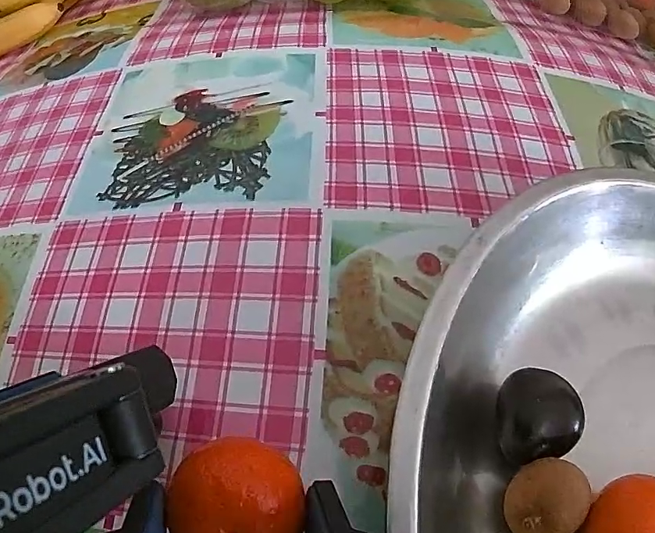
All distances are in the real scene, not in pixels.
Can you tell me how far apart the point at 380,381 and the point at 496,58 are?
21.0cm

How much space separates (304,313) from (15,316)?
0.402ft

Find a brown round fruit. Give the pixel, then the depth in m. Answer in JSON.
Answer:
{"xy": [546, 498], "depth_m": 0.110}

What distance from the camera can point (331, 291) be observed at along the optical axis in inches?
6.73

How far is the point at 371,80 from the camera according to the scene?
0.789 ft

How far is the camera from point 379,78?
24.2cm

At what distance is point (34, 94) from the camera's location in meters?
0.266

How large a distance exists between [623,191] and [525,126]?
0.075m

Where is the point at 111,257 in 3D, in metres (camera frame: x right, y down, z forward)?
(-0.088, -0.006, 0.184)

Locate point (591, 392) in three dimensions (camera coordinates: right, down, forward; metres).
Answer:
(0.096, 0.038, 0.148)

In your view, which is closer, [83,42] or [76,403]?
[76,403]

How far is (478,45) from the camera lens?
0.855ft

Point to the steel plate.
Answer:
(645, 239)

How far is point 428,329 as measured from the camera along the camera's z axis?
12.6 cm

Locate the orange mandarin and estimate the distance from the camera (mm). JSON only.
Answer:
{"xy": [234, 506], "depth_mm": 100}

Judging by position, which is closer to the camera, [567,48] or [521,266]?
[521,266]

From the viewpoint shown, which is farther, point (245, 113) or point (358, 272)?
point (245, 113)

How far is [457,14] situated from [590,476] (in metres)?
0.285

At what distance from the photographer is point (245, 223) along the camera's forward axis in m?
0.189

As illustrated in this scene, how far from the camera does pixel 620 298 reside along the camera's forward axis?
16.6 centimetres
